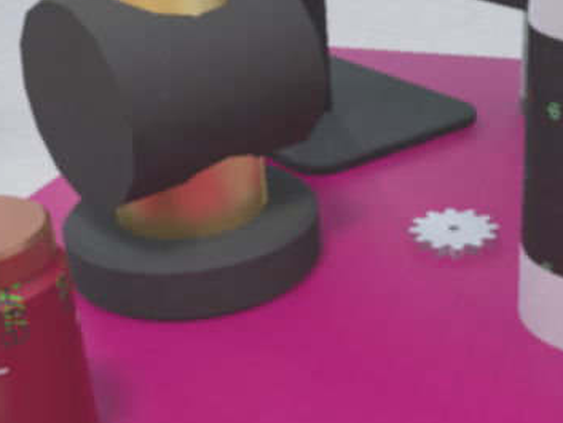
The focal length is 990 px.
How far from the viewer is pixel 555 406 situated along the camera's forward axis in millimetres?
434

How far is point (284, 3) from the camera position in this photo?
524 millimetres

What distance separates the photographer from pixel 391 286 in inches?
21.35

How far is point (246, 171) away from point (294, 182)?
59mm

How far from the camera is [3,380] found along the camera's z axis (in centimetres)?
39.2

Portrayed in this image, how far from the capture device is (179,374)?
1.593 feet

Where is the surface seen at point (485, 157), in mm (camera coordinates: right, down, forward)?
(145, -39, 694)

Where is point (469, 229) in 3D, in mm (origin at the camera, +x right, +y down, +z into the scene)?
(112, 10, 581)

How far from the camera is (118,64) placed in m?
0.469

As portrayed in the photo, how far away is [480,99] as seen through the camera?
0.801 metres

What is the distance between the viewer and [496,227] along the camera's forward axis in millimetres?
580

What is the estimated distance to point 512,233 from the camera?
58.6 cm

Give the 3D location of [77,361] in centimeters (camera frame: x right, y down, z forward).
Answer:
(-8.1, 6.1, 41.8)
